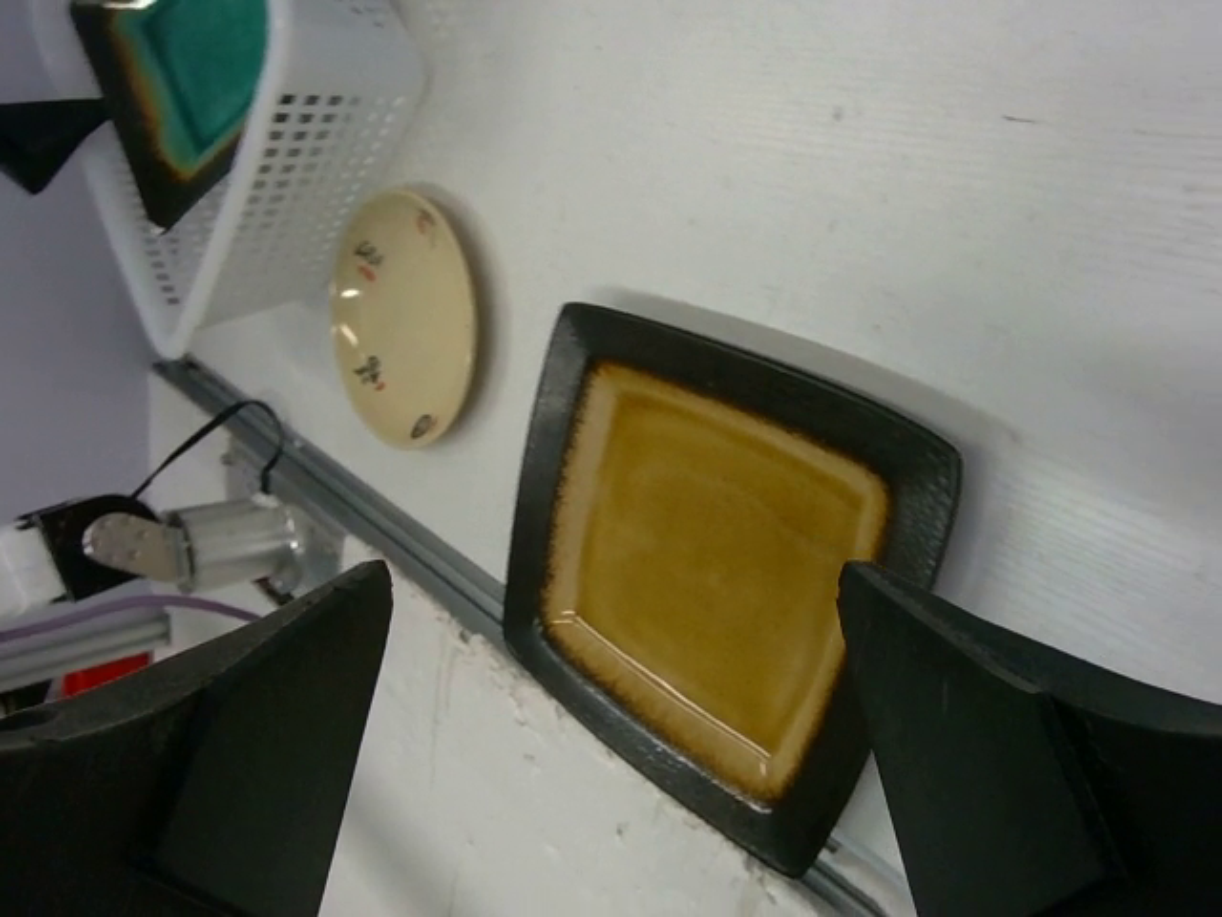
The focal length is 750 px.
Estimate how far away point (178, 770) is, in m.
0.078
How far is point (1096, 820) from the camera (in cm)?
7.0
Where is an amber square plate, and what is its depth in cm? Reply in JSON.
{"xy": [701, 486], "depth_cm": 32.0}
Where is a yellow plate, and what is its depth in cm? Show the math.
Position in the image: (401, 285)
Edge pixels: (396, 189), (412, 447)
Apparent size = sqrt((412 - 396)^2 + (447 - 189)^2) = 258 px
Actual size ≈ 14.9 cm
Distance = focal length * actual size / apparent size = 750 * 14.9 / 258 = 43.3 cm
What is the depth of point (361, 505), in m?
0.526
